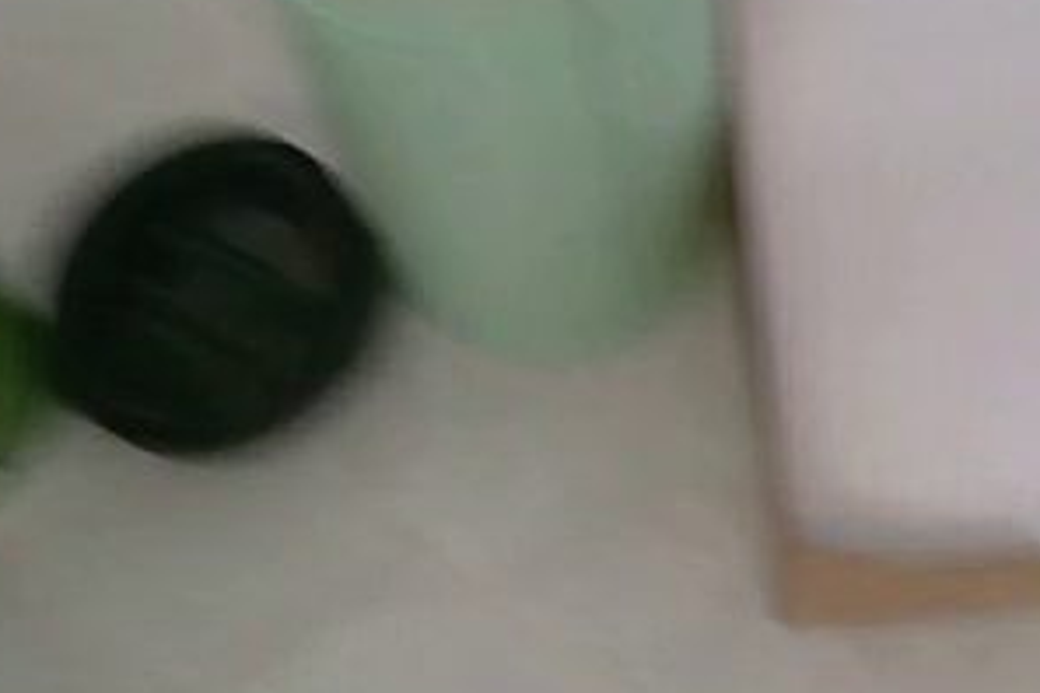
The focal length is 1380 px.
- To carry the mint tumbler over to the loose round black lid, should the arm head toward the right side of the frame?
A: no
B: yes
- A
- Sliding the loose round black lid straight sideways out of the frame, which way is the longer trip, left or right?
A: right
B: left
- A
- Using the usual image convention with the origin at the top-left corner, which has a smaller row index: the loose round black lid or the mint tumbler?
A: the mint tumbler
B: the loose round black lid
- A
